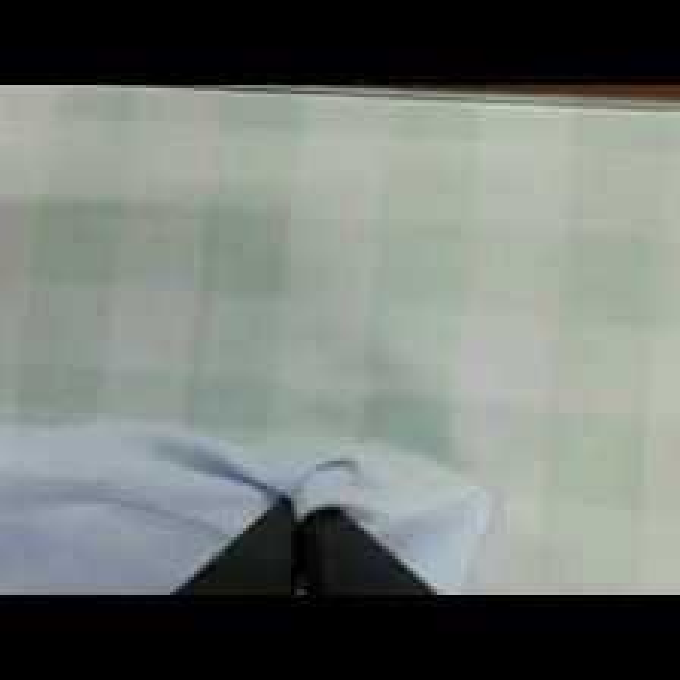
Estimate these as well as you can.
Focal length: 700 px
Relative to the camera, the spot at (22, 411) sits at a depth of 12.6 inches.
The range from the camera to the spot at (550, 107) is 11.9 inches.
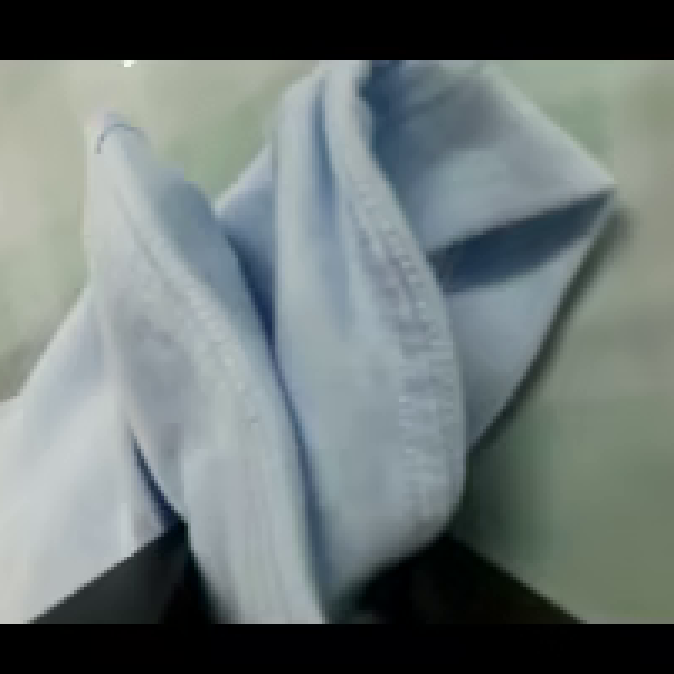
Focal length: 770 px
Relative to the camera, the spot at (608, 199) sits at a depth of 4.6 inches.
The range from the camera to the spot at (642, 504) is 5.1 inches.
